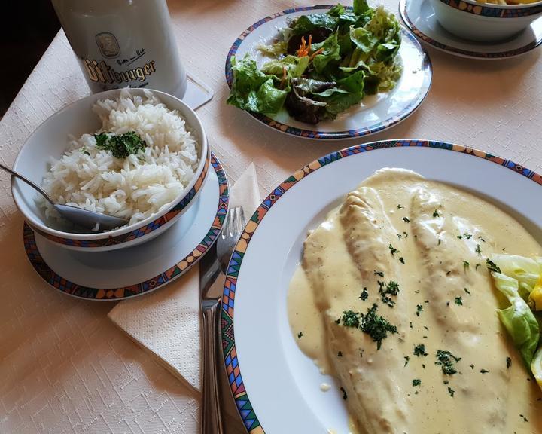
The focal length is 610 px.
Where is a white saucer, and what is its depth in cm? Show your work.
Pixel: (136, 258)
Edge pixels: (49, 283), (223, 218)
Span in pixels = √((223 − 49)² + (283 − 218)²) = 186 px
Actual span ≈ 13.5 cm
Distance from the camera = focal length × actual span / span in pixels = 610 × 13.5 / 186 = 44.3 cm
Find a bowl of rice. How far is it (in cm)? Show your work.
Pixel: (114, 166)
Edge pixels: (14, 198), (205, 138)
Span in pixels = √((205 − 14)² + (198 − 138)²) = 200 px
Actual span ≈ 14.8 cm
Distance from the camera = focal length × actual span / span in pixels = 610 × 14.8 / 200 = 45.1 cm
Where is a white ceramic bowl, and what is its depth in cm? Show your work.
Pixel: (56, 148)
Edge pixels: (13, 178), (207, 172)
Span in pixels = √((207 − 13)² + (178 − 172)²) = 194 px
Actual span ≈ 14.0 cm
Distance from the camera = focal length × actual span / span in pixels = 610 × 14.0 / 194 = 44.0 cm
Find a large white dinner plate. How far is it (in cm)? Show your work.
Pixel: (355, 115)
Edge pixels: (227, 56), (420, 103)
Span in pixels = √((420 − 227)² + (103 − 56)²) = 199 px
Actual span ≈ 17.9 cm
Distance from the camera = focal length × actual span / span in pixels = 610 × 17.9 / 199 = 54.9 cm
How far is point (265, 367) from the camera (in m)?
0.391
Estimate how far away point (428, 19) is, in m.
0.634
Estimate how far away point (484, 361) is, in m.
0.392
